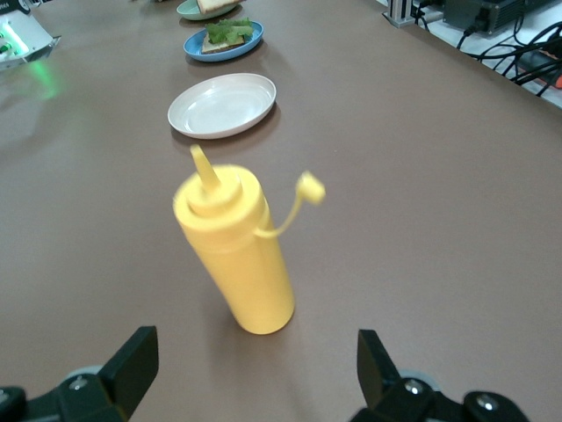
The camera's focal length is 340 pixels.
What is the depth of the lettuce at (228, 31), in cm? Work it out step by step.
Physical size ~ 10.6 cm
Edge pixels: (209, 37), (250, 25)
Size in pixels = sqrt((250 - 209)**2 + (37 - 25)**2) = 43 px
Distance from the camera = focal length * physical size / size in pixels = 340 * 10.6 / 43 = 83.8 cm
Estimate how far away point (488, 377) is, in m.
0.273
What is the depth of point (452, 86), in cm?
56.1
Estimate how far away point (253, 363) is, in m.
0.313
